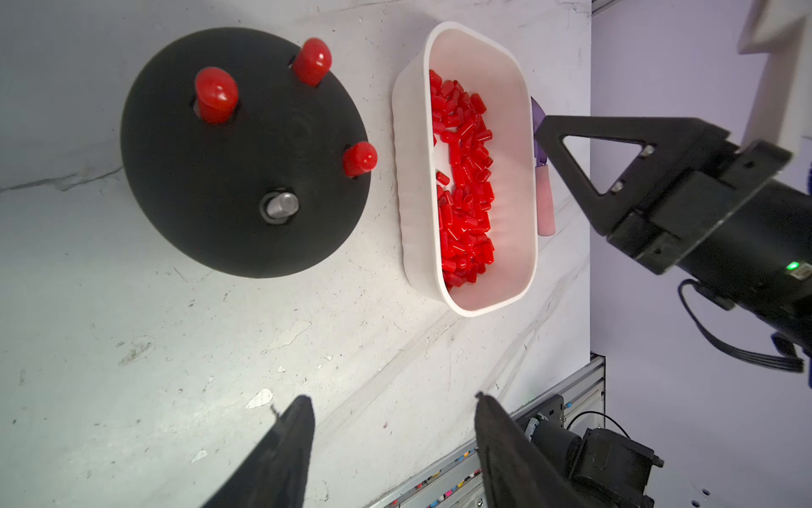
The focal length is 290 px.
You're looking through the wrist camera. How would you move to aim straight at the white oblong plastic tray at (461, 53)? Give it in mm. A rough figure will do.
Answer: right: 62 mm, up: 123 mm
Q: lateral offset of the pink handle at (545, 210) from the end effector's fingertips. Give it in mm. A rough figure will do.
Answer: right: 223 mm
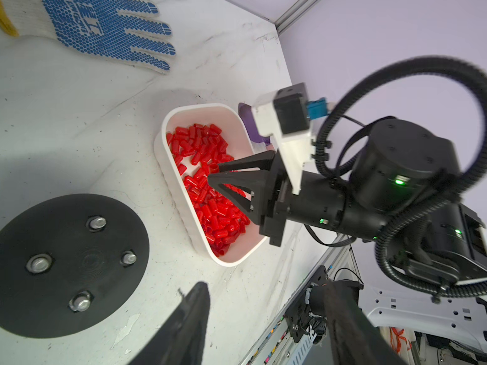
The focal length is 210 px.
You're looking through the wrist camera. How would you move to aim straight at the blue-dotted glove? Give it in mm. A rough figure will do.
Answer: left: 253 mm, up: 134 mm
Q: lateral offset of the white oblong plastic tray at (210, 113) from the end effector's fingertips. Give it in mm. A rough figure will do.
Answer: left: 110 mm
